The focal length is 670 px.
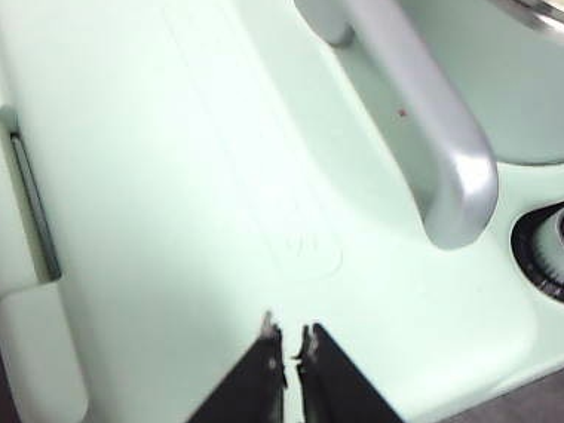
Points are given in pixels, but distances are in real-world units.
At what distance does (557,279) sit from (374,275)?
10.1cm

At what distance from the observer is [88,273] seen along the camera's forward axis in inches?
9.19

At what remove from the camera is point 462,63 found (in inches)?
11.95

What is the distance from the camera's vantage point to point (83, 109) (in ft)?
0.869

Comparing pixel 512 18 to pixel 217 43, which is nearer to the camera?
pixel 512 18

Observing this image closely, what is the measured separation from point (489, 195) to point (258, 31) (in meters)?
0.128

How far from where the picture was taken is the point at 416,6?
0.310 m

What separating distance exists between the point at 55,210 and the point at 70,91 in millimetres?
52

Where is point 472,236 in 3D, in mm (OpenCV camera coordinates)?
(74, 10, 261)

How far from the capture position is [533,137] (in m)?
0.324

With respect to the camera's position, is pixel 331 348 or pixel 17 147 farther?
pixel 17 147

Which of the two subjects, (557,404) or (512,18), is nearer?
(512,18)

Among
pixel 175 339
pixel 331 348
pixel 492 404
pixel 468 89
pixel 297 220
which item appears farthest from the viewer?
pixel 492 404

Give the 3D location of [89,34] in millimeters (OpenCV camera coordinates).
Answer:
(-81, -75, 284)

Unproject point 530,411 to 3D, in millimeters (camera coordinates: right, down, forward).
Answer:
(124, 100, 339)

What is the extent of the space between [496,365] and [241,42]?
171mm

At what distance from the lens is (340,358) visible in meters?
0.105

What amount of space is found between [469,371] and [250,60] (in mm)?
157

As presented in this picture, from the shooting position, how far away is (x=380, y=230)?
26.3 centimetres

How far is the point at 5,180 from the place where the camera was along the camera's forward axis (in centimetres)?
25.9

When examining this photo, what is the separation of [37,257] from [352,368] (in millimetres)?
177

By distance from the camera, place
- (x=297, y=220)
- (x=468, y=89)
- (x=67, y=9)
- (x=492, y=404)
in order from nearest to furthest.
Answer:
(x=297, y=220) < (x=67, y=9) < (x=468, y=89) < (x=492, y=404)

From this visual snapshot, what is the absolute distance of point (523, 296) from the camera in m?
0.266
